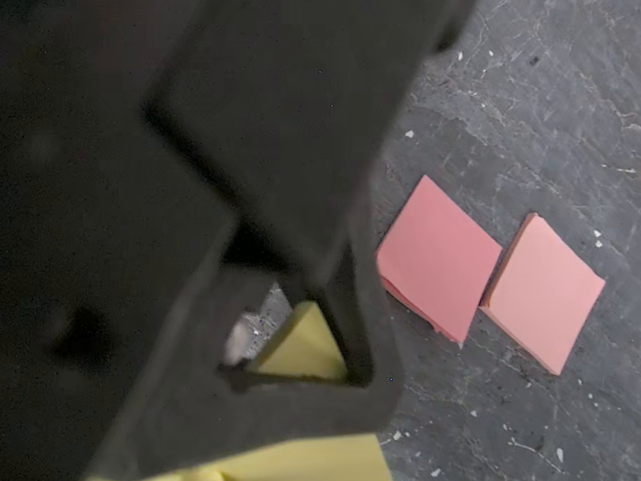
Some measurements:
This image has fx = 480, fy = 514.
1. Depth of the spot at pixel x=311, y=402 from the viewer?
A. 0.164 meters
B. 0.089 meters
B
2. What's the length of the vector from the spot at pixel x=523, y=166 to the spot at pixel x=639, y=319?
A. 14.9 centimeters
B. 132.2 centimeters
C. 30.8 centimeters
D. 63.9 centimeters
A
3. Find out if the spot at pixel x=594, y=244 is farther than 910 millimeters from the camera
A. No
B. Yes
A
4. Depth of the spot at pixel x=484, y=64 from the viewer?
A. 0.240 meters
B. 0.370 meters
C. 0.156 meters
B
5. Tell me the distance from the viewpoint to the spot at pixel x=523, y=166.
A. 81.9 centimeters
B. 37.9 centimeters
B
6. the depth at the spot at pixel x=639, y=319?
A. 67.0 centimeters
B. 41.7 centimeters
B
